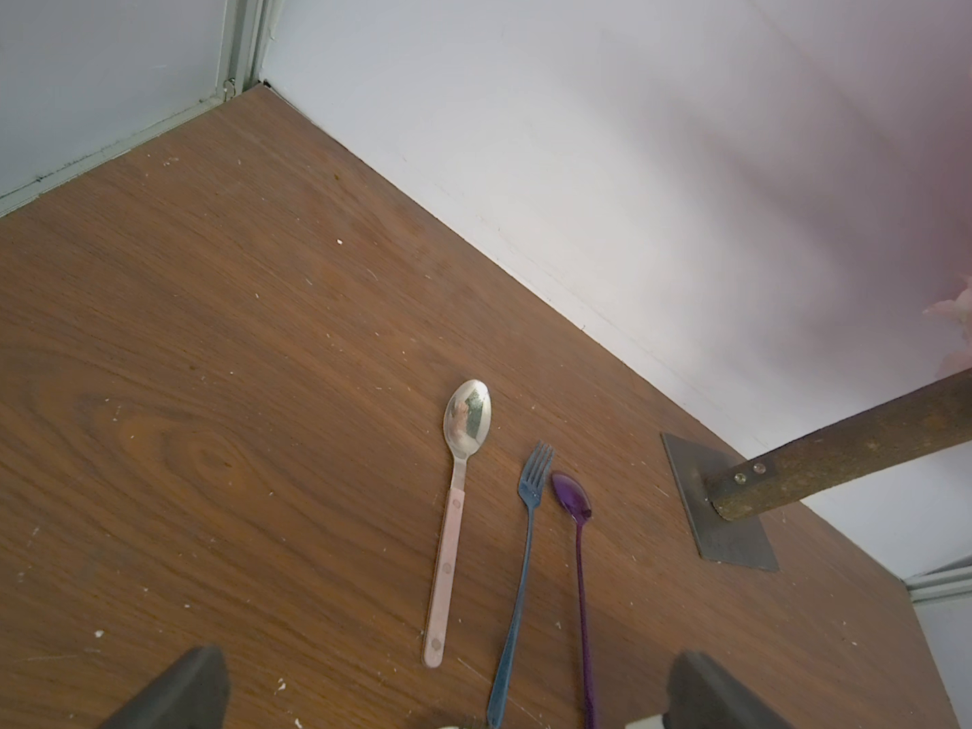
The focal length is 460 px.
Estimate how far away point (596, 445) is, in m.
0.517
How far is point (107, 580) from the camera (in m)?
0.236
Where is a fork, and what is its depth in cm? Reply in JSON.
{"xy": [540, 461], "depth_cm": 43.9}
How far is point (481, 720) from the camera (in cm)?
29.8
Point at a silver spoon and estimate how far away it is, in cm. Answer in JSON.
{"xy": [467, 419], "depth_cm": 39.3}
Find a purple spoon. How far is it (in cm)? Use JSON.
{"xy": [572, 495], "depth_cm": 42.4}
